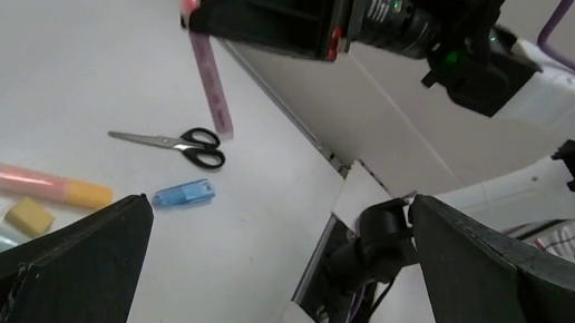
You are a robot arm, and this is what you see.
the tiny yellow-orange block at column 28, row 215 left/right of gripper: Left.
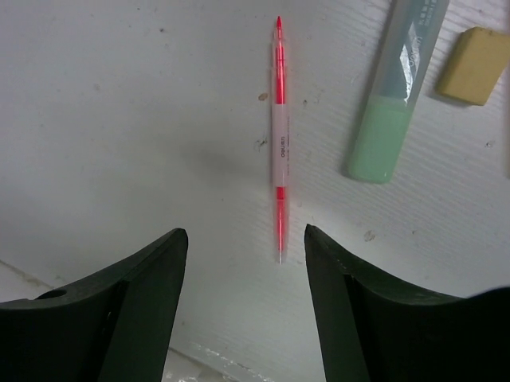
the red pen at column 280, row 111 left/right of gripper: Right.
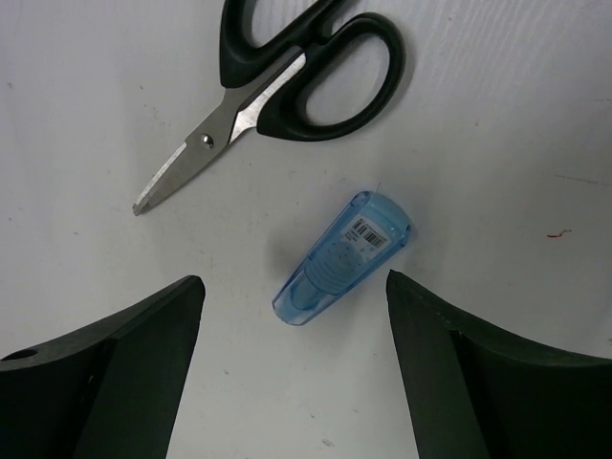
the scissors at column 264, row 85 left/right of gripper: Left.
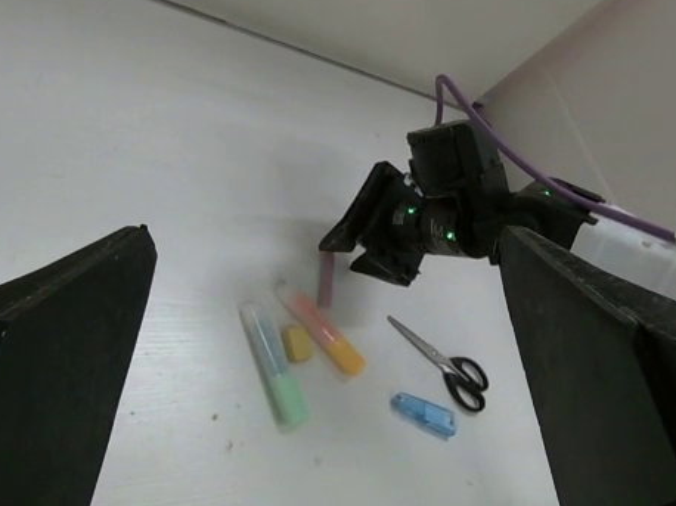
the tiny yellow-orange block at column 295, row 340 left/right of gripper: Left.
